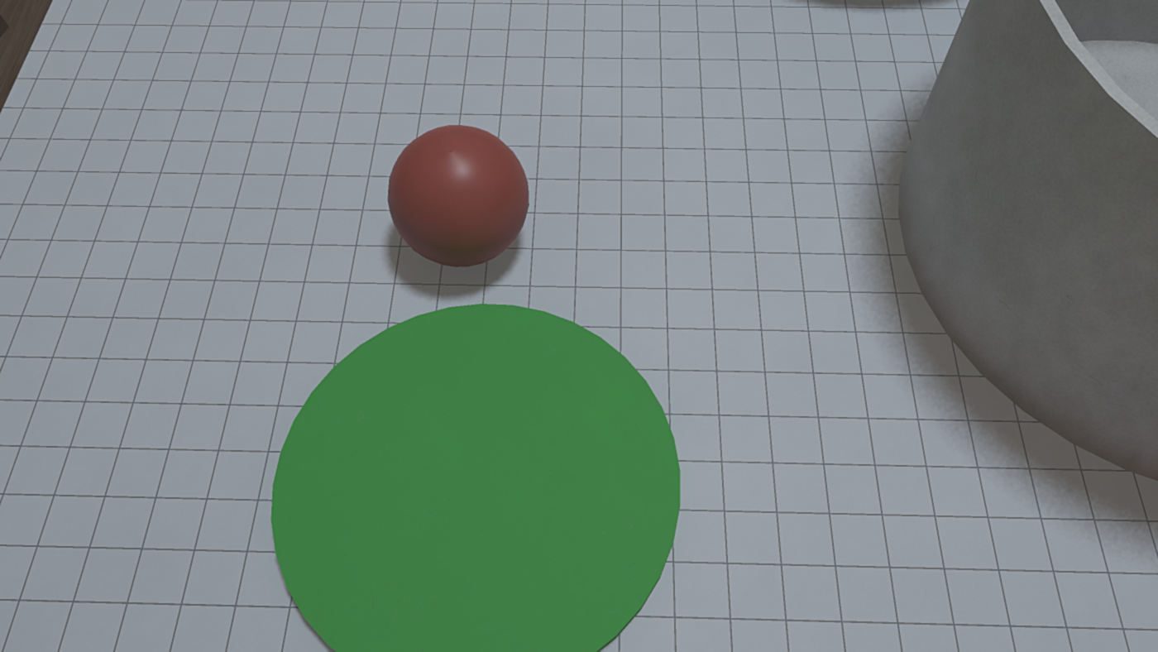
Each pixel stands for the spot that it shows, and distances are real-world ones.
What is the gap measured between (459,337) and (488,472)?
0.041 meters

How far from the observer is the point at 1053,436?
0.779 ft

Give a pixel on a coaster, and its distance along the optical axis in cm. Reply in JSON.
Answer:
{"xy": [476, 489], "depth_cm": 22.7}

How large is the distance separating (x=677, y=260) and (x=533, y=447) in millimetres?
74

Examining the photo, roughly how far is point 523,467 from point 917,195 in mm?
136

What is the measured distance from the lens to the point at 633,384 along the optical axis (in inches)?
9.51

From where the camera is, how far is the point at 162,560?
0.732 feet

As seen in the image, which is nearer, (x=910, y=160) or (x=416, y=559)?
(x=416, y=559)

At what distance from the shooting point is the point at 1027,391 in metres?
0.235

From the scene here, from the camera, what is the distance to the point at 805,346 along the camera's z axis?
252 mm

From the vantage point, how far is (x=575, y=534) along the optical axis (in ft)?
0.726

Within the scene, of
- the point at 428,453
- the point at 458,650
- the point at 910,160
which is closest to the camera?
the point at 458,650

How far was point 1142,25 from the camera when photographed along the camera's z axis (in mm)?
299

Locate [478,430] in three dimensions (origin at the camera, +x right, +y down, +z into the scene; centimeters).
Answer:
(-2.6, 2.8, 23.5)

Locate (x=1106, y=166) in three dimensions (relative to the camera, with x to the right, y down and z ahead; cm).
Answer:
(10.5, -3.2, 17.8)

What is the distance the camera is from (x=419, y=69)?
30.6 centimetres

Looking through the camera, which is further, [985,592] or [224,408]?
[224,408]

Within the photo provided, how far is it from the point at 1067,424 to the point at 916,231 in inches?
2.58
